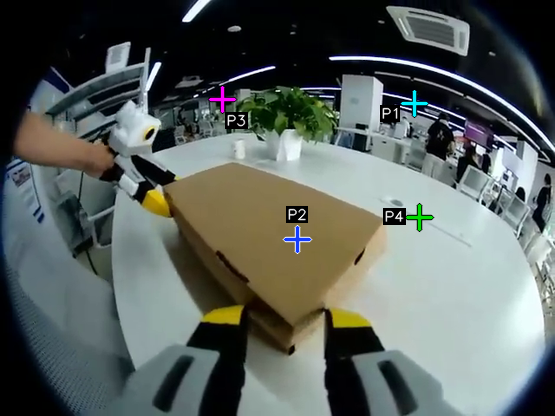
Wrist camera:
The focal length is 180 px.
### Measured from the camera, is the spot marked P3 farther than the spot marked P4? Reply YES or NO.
YES

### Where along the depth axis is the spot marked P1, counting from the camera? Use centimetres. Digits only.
412.1

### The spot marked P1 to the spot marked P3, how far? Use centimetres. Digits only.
702.9

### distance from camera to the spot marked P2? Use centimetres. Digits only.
13.5

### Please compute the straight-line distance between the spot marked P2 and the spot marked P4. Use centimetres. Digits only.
39.2

